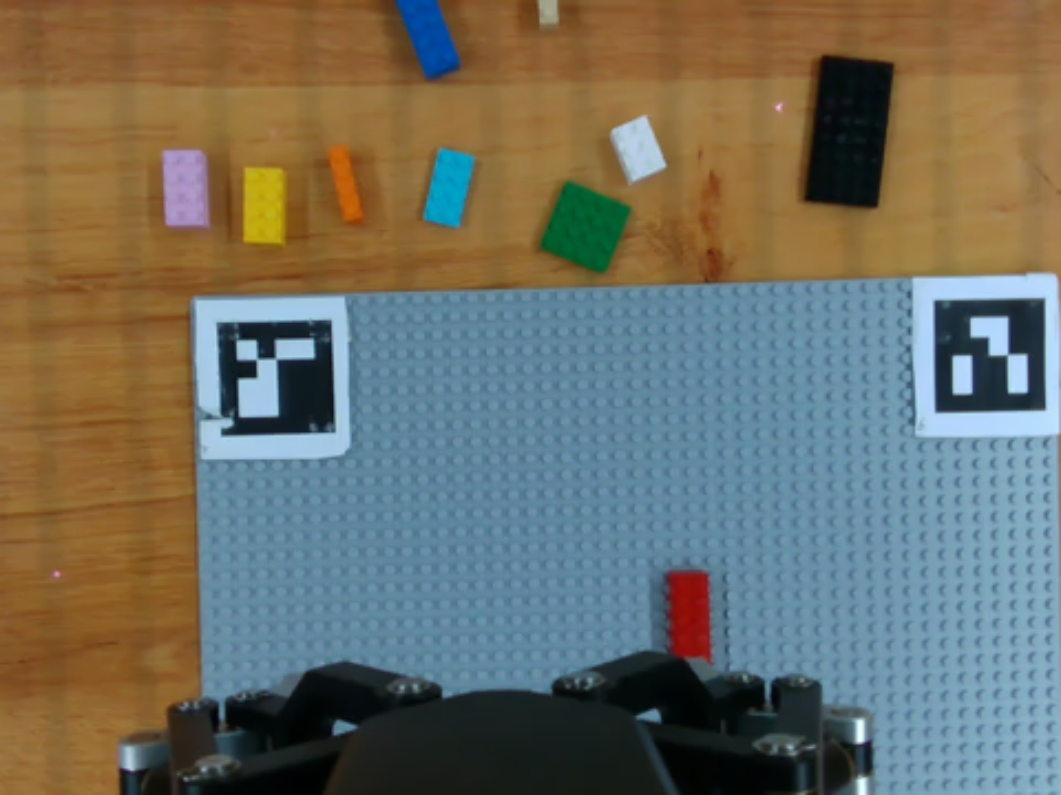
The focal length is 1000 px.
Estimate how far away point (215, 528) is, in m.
0.432
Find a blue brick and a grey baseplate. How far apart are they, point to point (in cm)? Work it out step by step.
Blue brick: pixel (454, 168), depth ≈ 42.9 cm
Grey baseplate: pixel (615, 433), depth ≈ 43.4 cm
Gap in the image plane ≈ 13.4 cm
Depth gap = 43.4 − 42.9 = 0.5 cm
Distance = √(gap in the image plane² + depth gap²) = √(13.4² + 0.5²) = 13.4 cm
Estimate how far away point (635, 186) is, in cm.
43.5
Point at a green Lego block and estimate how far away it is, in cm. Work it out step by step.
Pixel: (580, 235)
Edges: (554, 214), (618, 240)
Size in pixels = √((618 − 554)² + (240 − 214)²) = 69 px
True size ≈ 3.0 cm
Distance = focal length × true size / size in pixels = 1000 × 3.0 / 69 = 43.5 cm
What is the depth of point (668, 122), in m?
0.435
